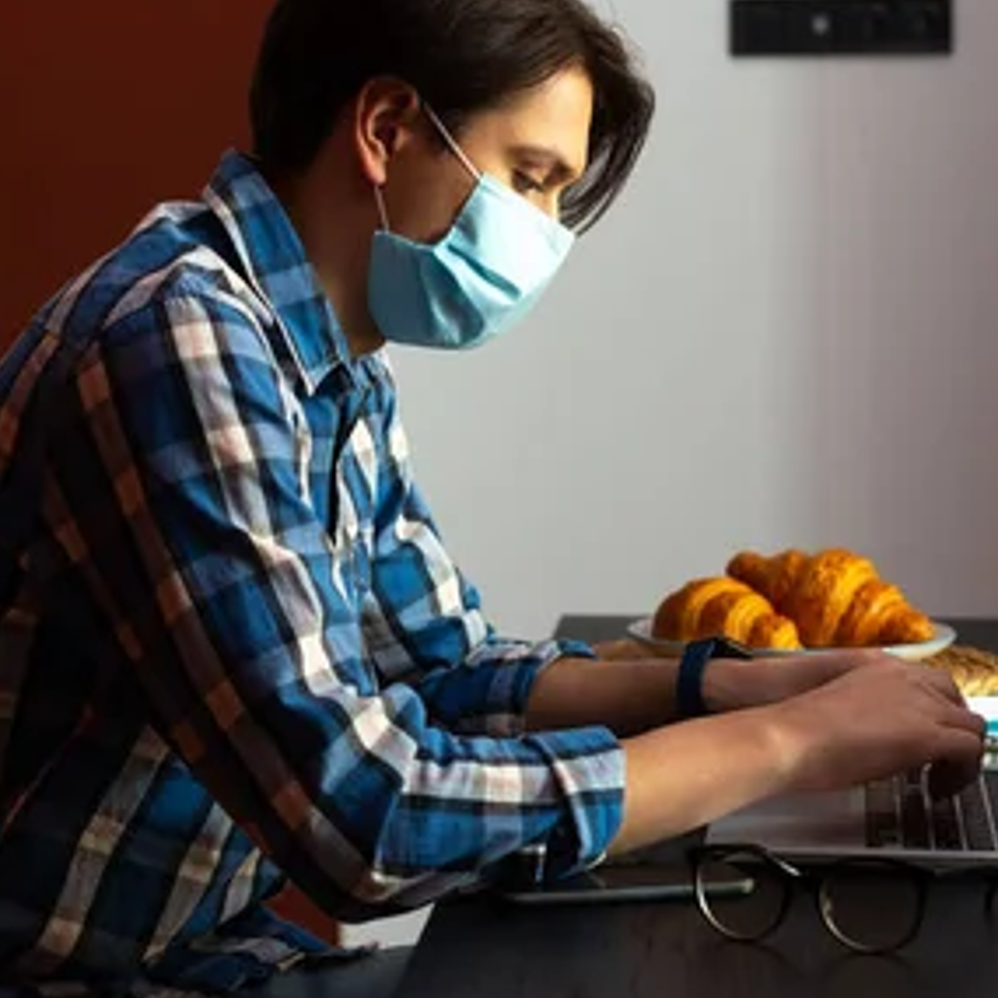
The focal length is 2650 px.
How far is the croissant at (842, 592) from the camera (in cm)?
193.2
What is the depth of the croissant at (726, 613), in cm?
190.9
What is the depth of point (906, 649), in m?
1.918
